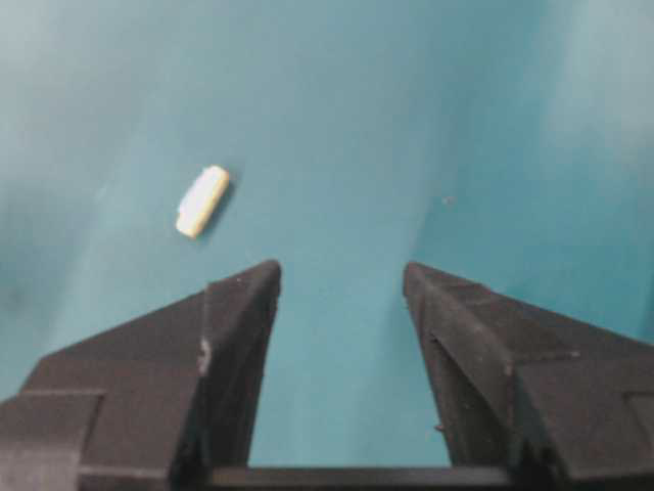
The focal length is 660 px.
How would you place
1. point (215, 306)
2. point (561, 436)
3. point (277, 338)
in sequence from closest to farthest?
point (561, 436) → point (215, 306) → point (277, 338)

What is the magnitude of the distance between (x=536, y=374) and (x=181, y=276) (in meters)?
0.16

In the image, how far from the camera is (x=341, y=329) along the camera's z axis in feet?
0.71

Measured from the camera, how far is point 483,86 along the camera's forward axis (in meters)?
0.24

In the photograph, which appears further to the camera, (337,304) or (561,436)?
(337,304)

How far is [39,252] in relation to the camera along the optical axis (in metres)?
0.21

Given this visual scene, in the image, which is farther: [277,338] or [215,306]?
[277,338]

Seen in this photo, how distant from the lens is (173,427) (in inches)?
2.66

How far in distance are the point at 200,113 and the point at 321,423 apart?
11.2cm

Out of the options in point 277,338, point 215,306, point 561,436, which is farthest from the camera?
point 277,338

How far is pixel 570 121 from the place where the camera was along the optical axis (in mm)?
240

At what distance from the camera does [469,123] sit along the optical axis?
0.775 feet

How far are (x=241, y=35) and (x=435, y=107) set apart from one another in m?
0.07

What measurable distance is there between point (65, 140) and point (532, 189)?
0.527 ft

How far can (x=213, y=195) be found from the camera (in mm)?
218

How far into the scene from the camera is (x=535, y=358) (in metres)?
0.08

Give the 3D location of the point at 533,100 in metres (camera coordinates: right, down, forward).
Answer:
(0.076, -0.055, 0.240)

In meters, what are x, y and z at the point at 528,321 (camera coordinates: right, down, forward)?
(0.030, 0.010, 0.096)

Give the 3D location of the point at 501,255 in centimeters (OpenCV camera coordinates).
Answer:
(6.1, 0.0, 22.6)

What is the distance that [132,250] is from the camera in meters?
0.22

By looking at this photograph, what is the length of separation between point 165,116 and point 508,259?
12.7cm

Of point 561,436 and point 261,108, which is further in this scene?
point 261,108

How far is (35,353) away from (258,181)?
0.295ft
